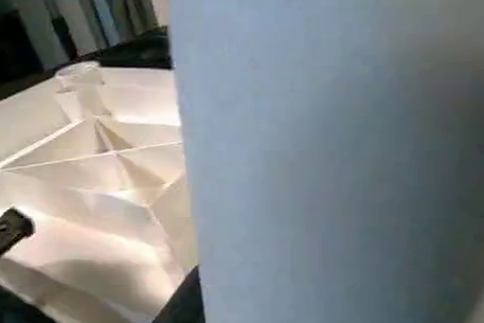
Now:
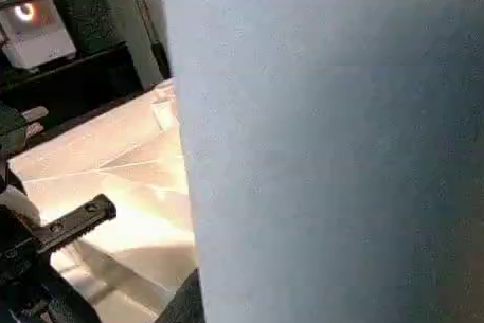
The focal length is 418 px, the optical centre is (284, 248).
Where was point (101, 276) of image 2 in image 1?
[27, 292]
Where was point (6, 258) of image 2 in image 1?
out of view
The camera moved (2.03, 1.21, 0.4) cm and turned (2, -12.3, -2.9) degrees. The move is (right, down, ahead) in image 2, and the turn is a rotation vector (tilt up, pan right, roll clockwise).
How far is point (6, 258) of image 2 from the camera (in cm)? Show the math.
In image 1: out of view, so can't triangulate
Depth ≈ 18.8 cm
